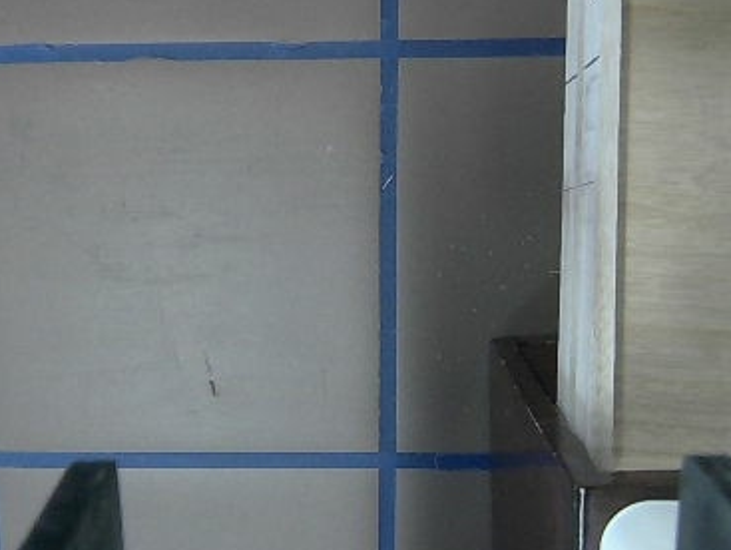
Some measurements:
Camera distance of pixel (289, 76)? That's 50.9 cm.
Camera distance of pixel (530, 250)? That's 52.5 cm.
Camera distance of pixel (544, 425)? That's 38.9 cm.
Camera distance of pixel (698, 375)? That's 40.6 cm.
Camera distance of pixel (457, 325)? That's 53.2 cm.
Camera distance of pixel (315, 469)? That's 54.7 cm.
